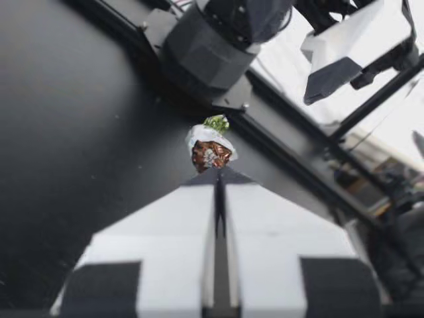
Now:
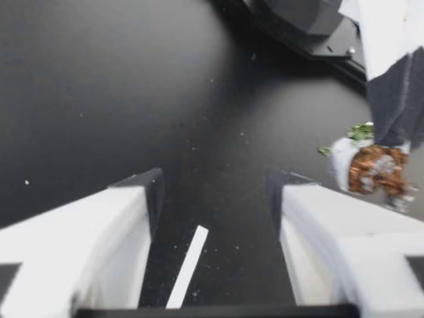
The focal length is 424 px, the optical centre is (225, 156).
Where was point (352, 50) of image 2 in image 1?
[246, 105]
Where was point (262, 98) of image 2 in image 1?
[162, 138]
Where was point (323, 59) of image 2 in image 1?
[221, 110]
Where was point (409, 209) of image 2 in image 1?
hidden
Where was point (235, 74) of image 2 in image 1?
[140, 114]
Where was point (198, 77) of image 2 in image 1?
[104, 112]
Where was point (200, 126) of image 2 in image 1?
[102, 157]
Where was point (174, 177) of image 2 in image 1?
[72, 200]
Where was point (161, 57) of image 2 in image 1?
[71, 91]
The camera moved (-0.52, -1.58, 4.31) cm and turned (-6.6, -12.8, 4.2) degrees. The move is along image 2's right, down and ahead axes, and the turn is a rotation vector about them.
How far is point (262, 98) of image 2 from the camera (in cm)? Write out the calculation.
Same point in image 1: (162, 138)
Lens distortion: small
Without the rotation = (162, 138) rotated by (6.6, 12.8, -4.2) degrees = (254, 90)
Parallax in x = 254 - 262 = -8 px, too small to triangulate
Estimated depth ~ 46.3 cm
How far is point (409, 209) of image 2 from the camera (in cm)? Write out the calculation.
Same point in image 1: hidden, so can't triangulate
Estimated depth ~ 46.4 cm
